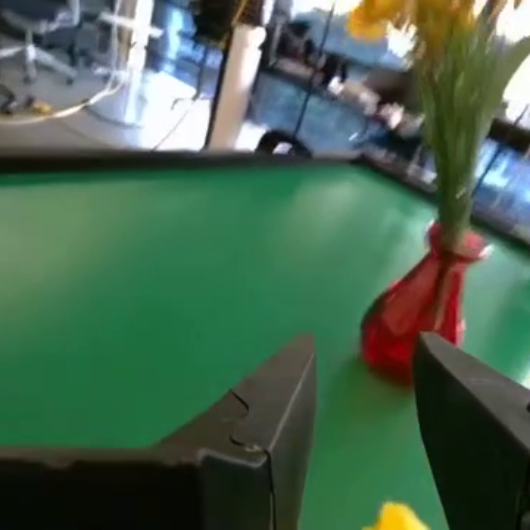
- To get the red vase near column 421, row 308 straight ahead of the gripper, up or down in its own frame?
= down
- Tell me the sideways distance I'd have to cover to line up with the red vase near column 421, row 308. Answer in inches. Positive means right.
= 2.5
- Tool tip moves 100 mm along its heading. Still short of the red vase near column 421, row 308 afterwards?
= Yes.
